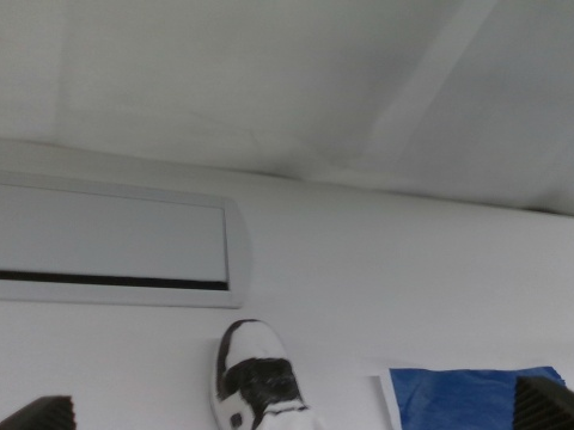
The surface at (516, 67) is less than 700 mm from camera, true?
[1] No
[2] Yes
2
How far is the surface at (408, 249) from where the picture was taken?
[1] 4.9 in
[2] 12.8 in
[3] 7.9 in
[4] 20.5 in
4
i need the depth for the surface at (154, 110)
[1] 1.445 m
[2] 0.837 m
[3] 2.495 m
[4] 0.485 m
4
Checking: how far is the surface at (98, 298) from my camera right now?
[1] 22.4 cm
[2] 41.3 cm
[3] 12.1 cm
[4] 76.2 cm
2
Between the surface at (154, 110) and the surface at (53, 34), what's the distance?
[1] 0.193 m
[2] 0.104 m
2
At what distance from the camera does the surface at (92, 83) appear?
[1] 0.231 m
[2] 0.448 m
2
